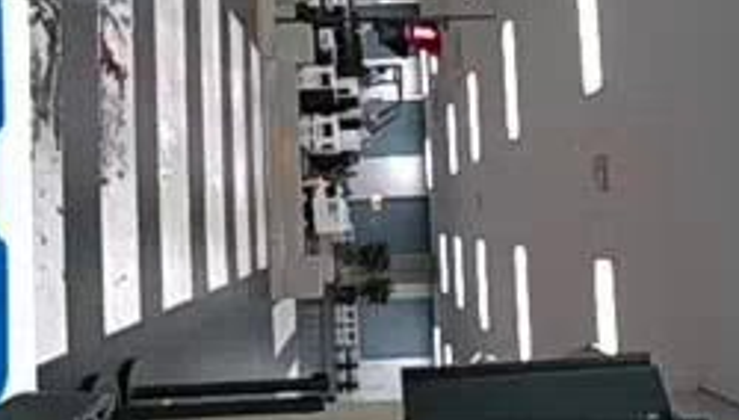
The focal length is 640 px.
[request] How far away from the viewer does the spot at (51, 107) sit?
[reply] The camera is 219.6 centimetres from the spot at (51, 107).
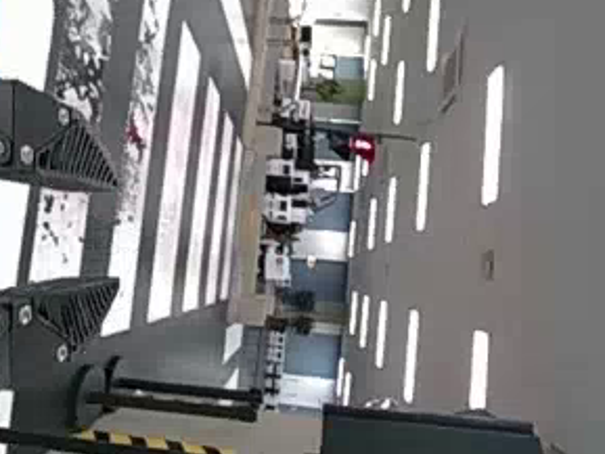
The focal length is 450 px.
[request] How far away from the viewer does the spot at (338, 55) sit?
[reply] The camera is 1293.7 centimetres from the spot at (338, 55).
